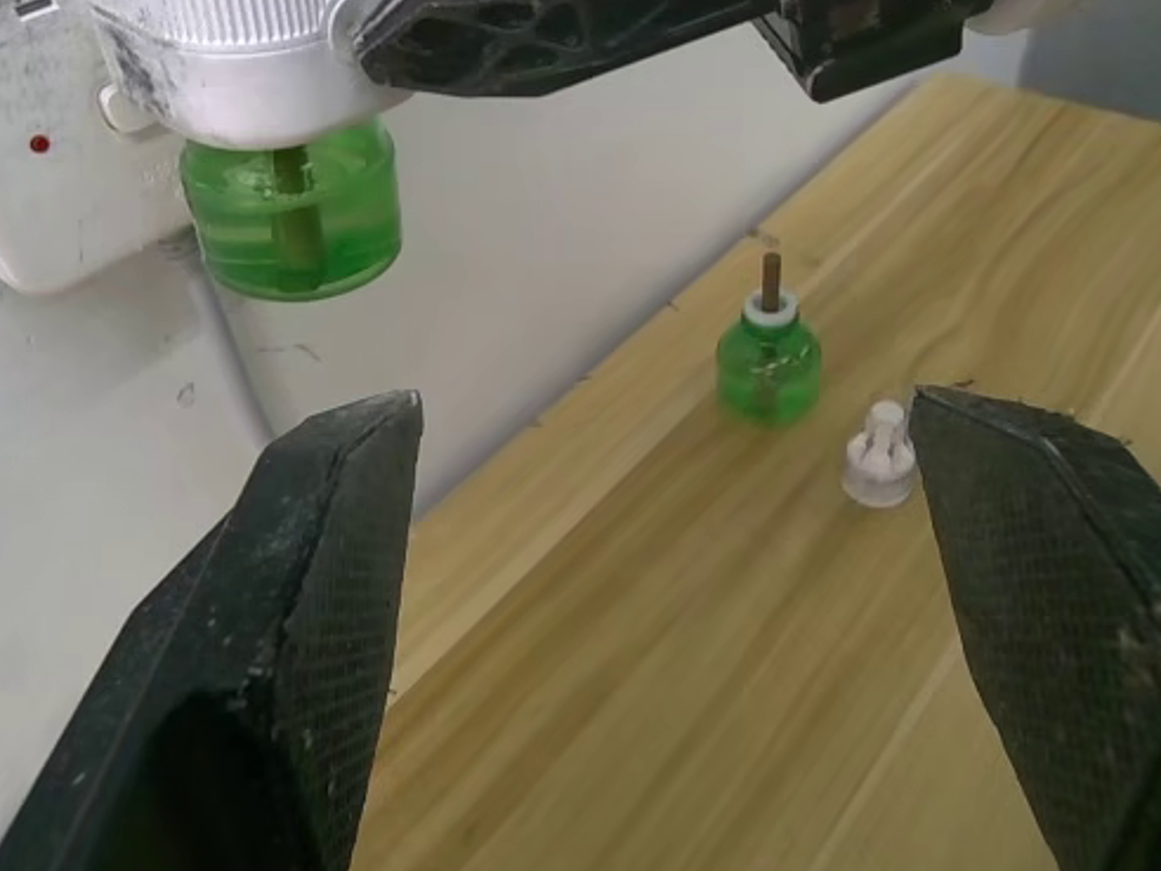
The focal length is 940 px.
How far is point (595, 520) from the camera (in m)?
0.368
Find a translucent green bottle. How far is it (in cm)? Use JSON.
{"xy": [296, 223], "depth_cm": 17.8}
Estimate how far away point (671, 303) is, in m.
0.465
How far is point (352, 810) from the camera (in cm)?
7.0
